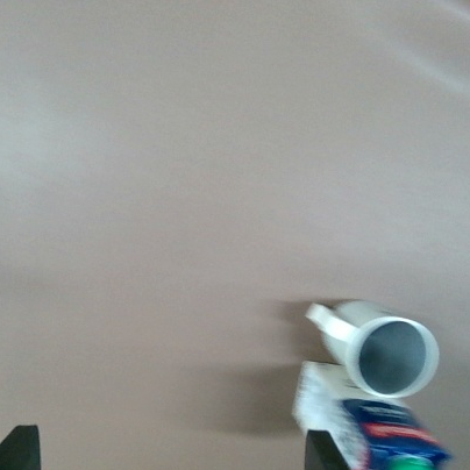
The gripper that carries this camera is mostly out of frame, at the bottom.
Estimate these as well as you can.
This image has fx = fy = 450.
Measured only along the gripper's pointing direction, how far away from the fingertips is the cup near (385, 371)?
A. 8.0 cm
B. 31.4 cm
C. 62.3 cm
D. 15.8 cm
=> B
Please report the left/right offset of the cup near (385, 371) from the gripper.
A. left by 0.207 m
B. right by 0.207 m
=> B
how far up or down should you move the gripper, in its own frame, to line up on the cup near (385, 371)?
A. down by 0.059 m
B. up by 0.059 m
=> A
